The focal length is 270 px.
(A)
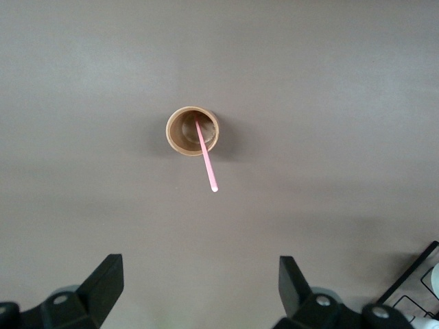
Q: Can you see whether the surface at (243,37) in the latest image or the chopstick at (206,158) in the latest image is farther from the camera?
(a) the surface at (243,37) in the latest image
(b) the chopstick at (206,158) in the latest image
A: a
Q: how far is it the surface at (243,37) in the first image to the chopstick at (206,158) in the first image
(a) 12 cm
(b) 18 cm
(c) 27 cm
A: c
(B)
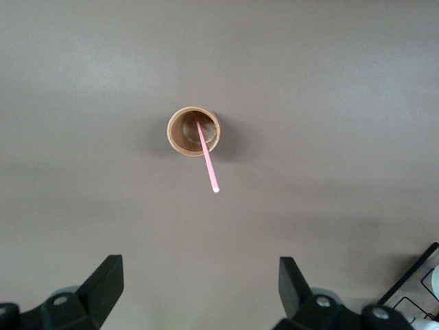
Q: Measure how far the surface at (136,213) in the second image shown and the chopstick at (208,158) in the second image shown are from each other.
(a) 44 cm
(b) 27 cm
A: b
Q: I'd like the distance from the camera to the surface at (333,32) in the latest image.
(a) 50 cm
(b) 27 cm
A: a
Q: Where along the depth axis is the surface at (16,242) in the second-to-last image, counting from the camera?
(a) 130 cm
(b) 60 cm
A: b
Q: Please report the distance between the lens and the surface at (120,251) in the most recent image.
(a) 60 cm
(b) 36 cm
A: a
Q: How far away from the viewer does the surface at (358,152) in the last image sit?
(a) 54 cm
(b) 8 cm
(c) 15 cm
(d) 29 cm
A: a
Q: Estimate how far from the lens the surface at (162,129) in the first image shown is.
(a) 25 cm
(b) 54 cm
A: b
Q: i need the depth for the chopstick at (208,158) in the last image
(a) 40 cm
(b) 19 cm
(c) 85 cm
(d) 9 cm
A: a
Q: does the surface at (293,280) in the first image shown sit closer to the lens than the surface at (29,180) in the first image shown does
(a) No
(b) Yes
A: b
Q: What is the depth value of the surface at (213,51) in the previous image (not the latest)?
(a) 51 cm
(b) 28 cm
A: a
